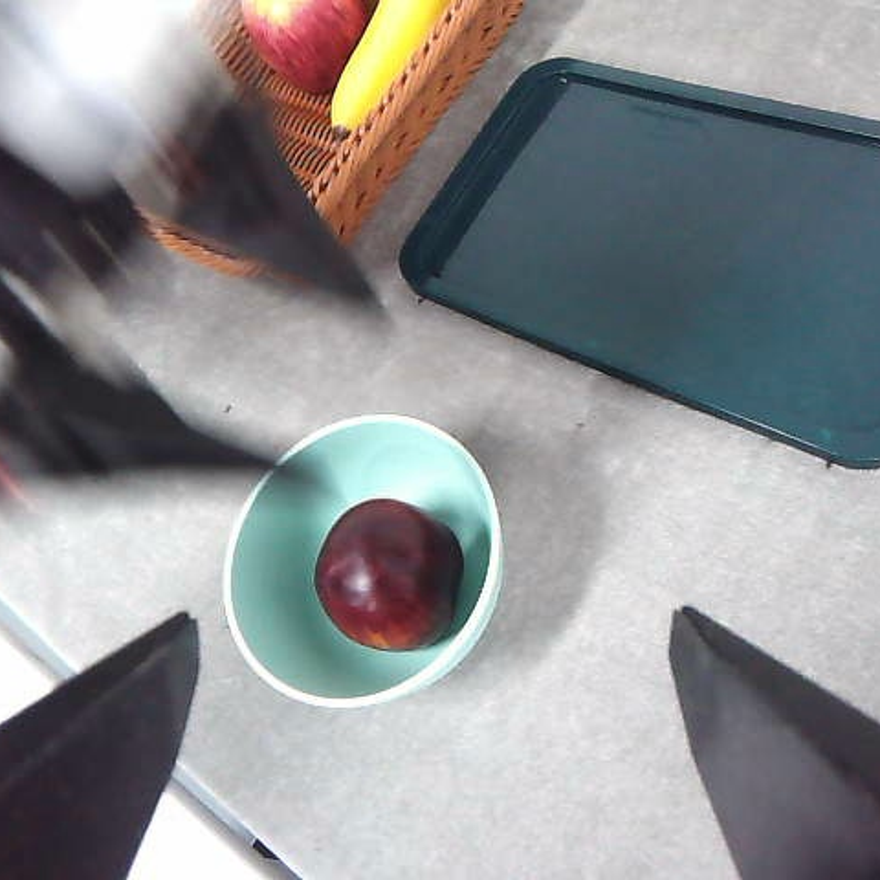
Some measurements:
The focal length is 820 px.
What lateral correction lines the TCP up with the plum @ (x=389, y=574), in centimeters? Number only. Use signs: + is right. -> -1.8
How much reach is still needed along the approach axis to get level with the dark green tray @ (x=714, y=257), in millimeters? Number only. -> 287
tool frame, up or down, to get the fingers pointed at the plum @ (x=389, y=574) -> down
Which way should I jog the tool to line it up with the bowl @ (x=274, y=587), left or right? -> left
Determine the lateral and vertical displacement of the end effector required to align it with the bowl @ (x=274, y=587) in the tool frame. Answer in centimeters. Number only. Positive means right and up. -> -7.4, -13.0
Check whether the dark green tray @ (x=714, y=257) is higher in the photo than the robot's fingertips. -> Yes
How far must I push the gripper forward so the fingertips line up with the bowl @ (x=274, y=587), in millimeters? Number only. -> 226
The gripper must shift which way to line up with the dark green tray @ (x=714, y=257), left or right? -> right
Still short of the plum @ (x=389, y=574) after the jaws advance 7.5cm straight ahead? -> Yes
